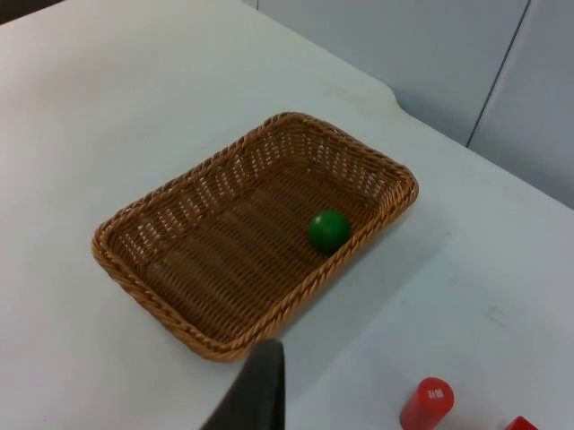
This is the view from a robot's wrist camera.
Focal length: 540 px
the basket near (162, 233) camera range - 22.0in
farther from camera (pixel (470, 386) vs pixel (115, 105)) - pixel (115, 105)
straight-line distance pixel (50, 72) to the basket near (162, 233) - 13.8in
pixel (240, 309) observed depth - 20.6in
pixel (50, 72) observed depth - 29.6in
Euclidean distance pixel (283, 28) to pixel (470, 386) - 24.4in
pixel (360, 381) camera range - 19.5in
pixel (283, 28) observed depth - 34.4in
